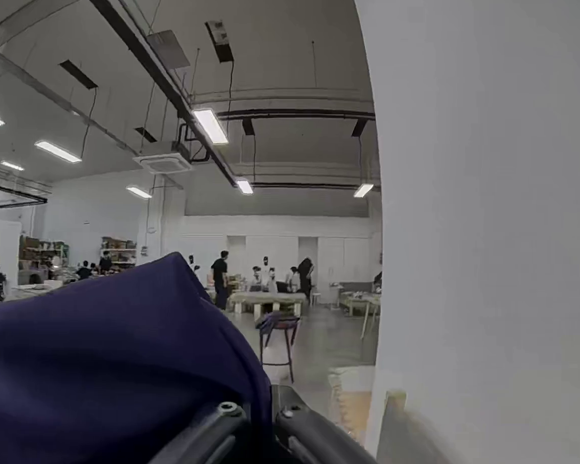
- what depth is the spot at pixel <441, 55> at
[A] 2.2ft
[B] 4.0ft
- A
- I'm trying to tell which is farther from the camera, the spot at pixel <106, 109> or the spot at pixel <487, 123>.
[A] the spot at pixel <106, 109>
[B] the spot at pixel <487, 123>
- A
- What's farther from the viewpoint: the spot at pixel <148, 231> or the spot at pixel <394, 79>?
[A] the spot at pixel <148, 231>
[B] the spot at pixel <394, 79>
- A
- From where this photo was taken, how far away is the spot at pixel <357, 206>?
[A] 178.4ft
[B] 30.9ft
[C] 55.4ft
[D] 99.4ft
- B
